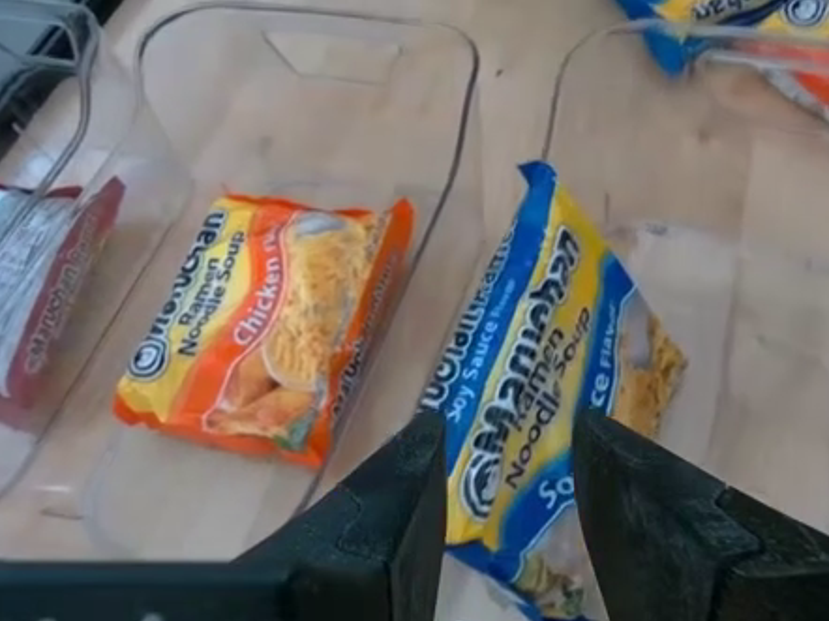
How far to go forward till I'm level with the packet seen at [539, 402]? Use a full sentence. In the pointing direction, the distance still to close between the jaws and the packet seen at [539, 402] is 3.0in.
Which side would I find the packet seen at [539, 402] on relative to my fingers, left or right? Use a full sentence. To line up with the packet seen at [539, 402], the gripper must shift right.
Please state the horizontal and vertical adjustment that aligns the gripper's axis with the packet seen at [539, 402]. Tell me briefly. The gripper should go 0.6in right and 1.1in down.
